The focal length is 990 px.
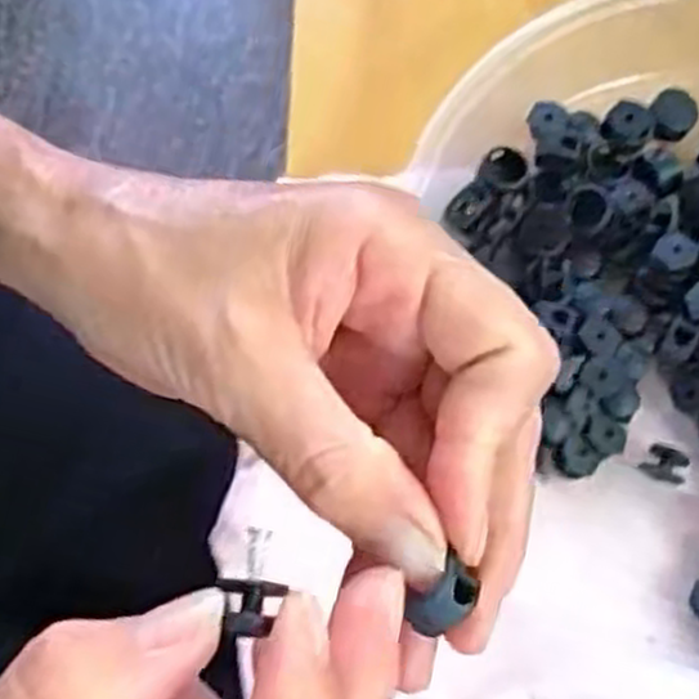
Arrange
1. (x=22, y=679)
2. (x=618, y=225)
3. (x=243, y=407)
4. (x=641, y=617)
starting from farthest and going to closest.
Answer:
(x=618, y=225)
(x=641, y=617)
(x=243, y=407)
(x=22, y=679)

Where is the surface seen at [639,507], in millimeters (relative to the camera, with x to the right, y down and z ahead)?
(92, 50, 312)

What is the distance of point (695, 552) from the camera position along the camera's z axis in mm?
309

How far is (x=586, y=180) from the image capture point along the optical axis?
0.34 metres

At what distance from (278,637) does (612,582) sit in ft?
0.54

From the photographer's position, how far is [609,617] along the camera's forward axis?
30.1 cm

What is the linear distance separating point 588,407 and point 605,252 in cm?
5.4

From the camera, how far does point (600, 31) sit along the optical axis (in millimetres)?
376

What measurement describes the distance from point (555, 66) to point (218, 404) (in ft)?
0.79

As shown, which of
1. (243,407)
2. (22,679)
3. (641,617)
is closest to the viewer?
(22,679)

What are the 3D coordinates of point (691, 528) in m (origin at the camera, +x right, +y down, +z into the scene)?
(0.108, 0.057, 0.312)

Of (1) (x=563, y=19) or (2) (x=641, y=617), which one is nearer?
(2) (x=641, y=617)

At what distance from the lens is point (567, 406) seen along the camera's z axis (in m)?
0.31

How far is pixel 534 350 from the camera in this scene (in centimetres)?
19.7

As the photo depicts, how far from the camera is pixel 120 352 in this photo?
22.1 cm

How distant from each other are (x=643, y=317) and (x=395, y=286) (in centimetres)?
15.2

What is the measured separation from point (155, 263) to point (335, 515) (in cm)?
6.5

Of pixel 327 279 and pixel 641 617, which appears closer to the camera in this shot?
pixel 327 279

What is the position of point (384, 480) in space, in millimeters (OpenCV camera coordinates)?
(7, 26, 195)

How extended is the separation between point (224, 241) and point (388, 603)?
82 millimetres

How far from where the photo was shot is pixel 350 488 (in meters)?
0.19

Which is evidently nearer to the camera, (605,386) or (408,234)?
(408,234)

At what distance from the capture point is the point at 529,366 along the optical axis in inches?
7.72
